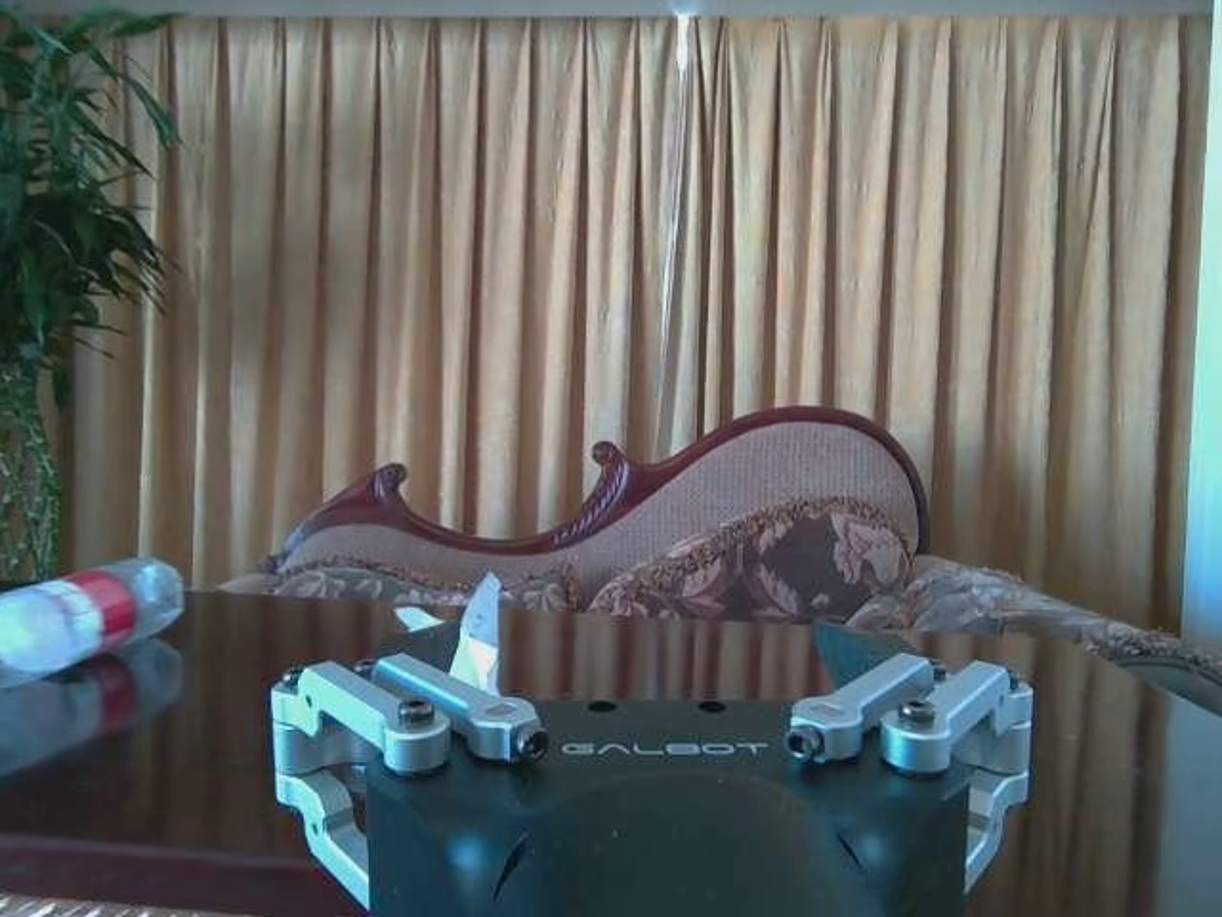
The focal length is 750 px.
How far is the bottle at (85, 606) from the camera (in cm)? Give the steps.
Actual size ≈ 5.9 cm
Edge pixels: (77, 573), (98, 652)
Size in the image = √((98 − 77)² + (652 − 573)²) = 82 px
Distance from the camera = focal length × actual size ÷ size in the image = 750 × 5.9 ÷ 82 = 54.0 cm
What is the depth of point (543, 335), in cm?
245.6
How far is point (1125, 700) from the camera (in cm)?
52.7
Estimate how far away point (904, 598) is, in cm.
149.6
